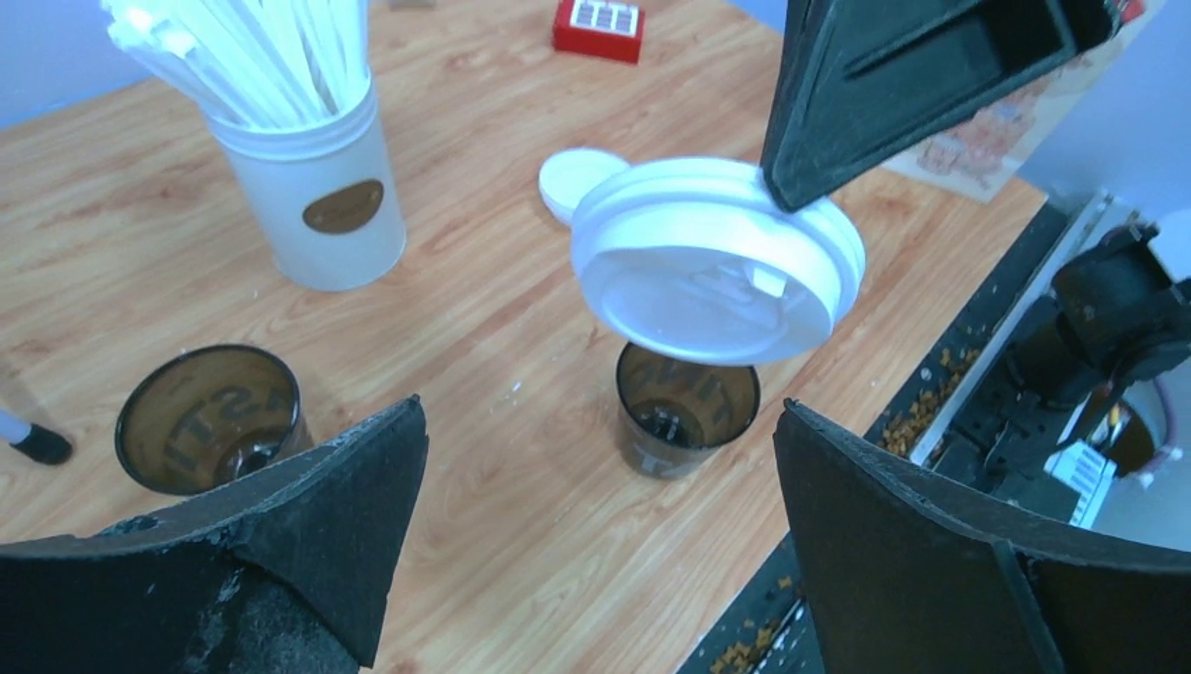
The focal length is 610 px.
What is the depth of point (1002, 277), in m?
0.596
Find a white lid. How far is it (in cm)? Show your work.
Pixel: (721, 277)
Opposite edges: (572, 251), (863, 271)
Span in pixels = sqrt((863 - 572)^2 + (271 - 251)^2) = 292 px
True span ≈ 8.3 cm
Depth = focal length * true span / span in pixels = 610 * 8.3 / 292 = 17.3 cm
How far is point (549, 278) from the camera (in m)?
0.516
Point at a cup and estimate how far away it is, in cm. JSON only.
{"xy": [208, 421], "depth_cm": 37.3}
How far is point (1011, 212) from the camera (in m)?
0.641
